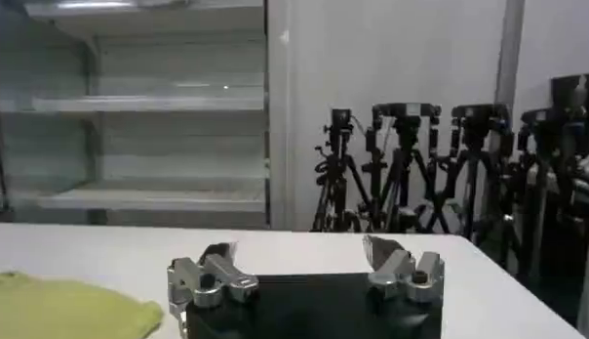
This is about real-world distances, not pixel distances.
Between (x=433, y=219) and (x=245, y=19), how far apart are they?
1.129 meters

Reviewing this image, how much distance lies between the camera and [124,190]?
4.393ft

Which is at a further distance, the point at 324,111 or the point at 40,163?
the point at 324,111

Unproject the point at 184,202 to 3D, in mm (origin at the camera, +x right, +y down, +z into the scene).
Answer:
(-394, 119, 1157)

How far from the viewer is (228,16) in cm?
124.3

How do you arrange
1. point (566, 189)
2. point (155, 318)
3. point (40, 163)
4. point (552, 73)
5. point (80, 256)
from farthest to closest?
point (552, 73)
point (40, 163)
point (566, 189)
point (80, 256)
point (155, 318)

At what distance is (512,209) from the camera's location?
45.61 inches

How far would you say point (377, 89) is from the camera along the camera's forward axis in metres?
1.636

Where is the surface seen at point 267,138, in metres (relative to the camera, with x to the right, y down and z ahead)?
(-0.084, -0.097, 1.022)

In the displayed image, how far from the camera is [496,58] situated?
1.588 meters

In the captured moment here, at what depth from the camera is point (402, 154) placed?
1.251 m

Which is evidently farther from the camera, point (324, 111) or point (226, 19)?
point (324, 111)

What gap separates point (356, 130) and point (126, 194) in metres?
1.098

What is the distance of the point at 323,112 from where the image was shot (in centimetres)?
165.5

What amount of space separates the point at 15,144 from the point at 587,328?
2172 mm

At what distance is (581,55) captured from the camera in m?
1.542

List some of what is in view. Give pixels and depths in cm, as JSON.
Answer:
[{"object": "shirt", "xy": [62, 314], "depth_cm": 39.0}]

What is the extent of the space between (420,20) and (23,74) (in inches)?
67.14
